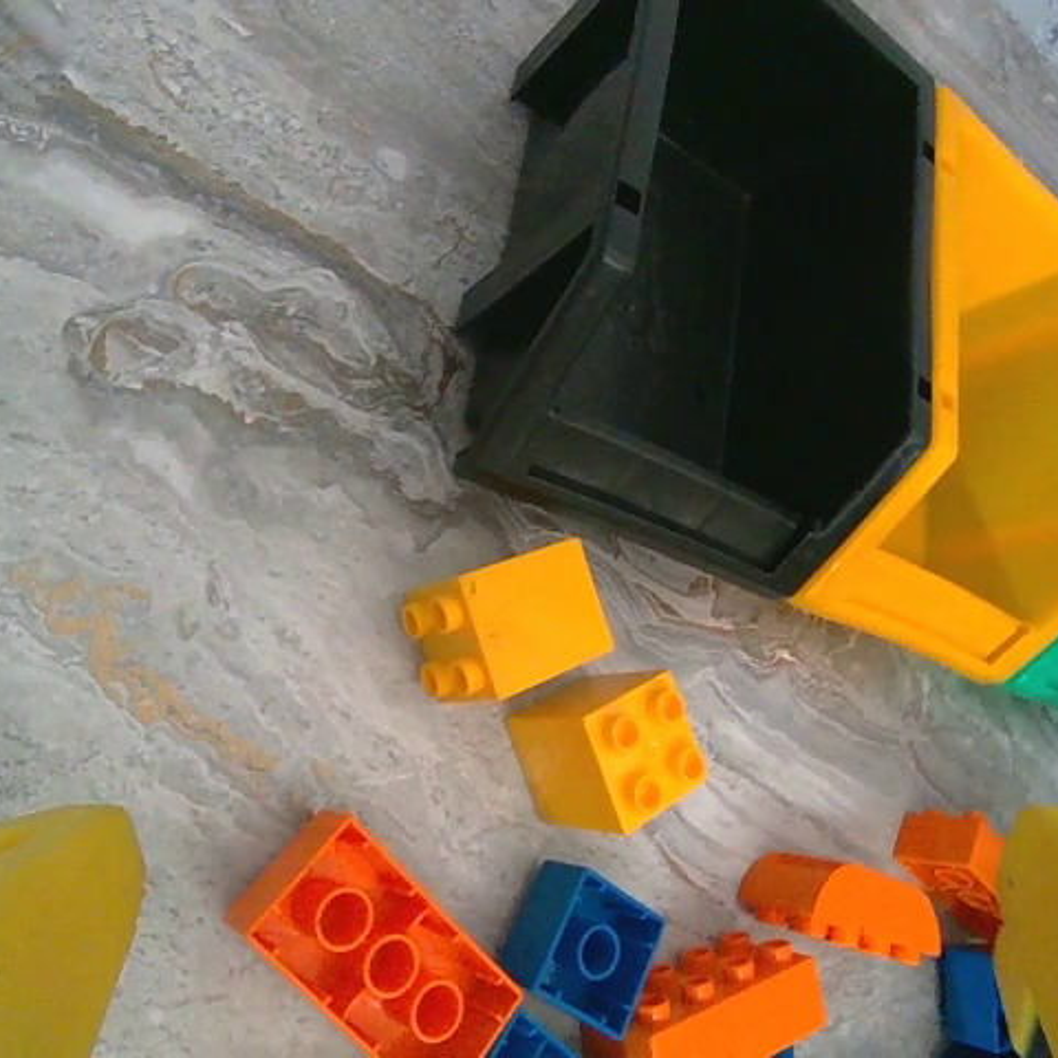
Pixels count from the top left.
If you rotated this photo by 180 degrees, would the blue brick @ (583, 942) be the higher of the two, compared with the studs-up yellow-orange brick @ (499, 629)? yes
Trimming the image upward from its lower edge, which of the studs-up yellow-orange brick @ (499, 629) or the blue brick @ (583, 942) is the last to be trimmed off? the studs-up yellow-orange brick
Cutting the print down the middle and keeping only the left piece, would you still have most of the black bin @ (695, 329)? no
